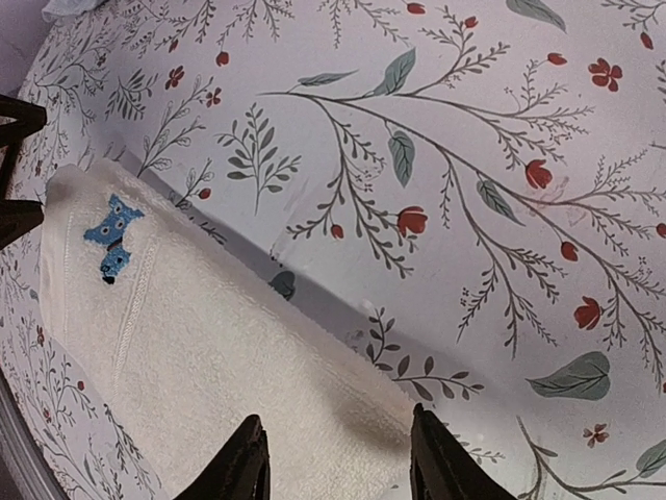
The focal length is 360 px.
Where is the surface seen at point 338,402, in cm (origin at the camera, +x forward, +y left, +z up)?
(12.7, -0.1, -5.9)

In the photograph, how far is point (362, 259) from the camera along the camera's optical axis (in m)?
0.139

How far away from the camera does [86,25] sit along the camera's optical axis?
0.888 feet

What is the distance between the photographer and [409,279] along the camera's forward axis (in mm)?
132

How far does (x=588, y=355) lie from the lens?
0.104 m

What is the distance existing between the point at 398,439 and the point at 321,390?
0.035m

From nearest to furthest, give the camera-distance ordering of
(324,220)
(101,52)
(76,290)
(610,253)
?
(610,253), (324,220), (76,290), (101,52)

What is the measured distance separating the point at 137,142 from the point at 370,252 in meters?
0.168

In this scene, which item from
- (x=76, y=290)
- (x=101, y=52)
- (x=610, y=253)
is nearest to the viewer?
(x=610, y=253)

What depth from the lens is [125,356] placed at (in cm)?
16.5

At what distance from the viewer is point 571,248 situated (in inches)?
4.37

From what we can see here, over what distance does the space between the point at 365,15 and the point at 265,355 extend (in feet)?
0.543

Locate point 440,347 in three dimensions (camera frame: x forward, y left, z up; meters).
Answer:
(0.125, -0.039, -0.037)

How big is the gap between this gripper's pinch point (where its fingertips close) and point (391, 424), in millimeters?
36

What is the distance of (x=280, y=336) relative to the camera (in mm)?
137

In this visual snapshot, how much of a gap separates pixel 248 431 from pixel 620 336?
0.131 metres

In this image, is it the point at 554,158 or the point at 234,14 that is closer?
the point at 554,158

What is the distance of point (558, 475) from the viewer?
0.333 feet

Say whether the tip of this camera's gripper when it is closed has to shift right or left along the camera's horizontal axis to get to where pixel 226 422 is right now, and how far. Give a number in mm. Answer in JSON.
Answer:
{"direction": "left", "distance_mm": 51}

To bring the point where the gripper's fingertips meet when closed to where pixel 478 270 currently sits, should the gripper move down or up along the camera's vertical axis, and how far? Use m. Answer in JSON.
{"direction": "up", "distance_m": 0.044}

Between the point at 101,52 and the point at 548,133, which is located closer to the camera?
the point at 548,133

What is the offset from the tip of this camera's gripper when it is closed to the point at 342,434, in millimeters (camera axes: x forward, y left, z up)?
(31, -2, -20)

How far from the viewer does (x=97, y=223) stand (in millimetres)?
167

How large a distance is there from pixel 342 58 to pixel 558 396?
171 millimetres

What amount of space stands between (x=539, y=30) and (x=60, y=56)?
0.460 meters

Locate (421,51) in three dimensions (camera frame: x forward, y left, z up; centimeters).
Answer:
(13.8, -3.9, 8.7)

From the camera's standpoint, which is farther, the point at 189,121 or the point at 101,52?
the point at 101,52
